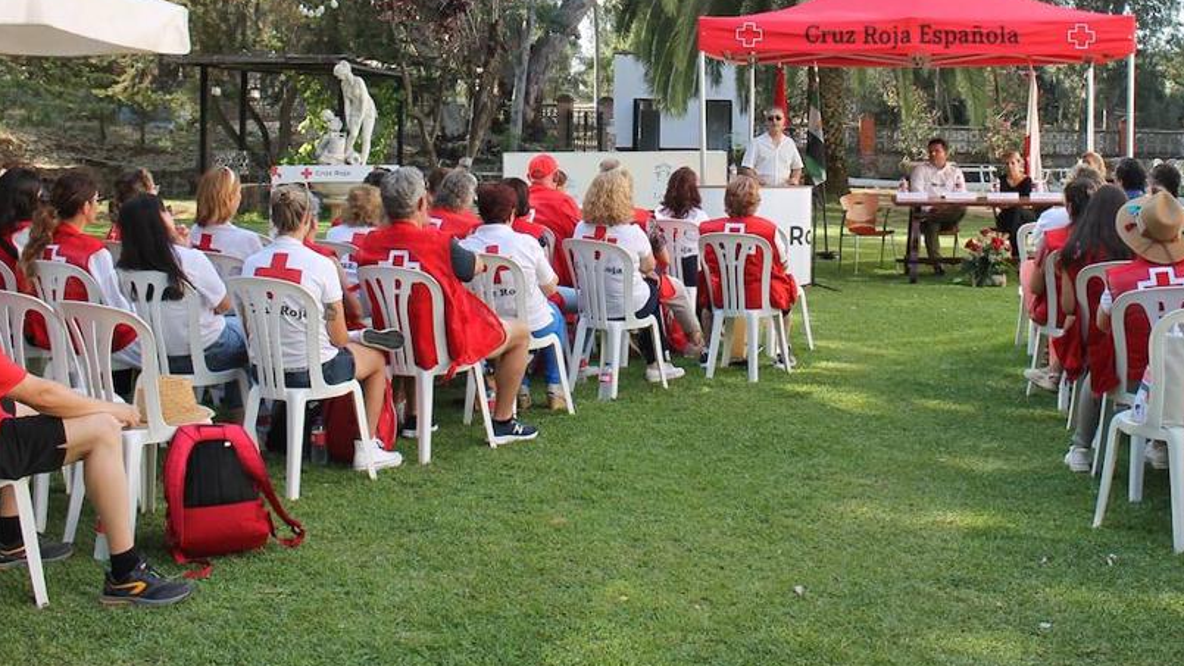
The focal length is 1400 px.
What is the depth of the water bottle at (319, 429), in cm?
606.2
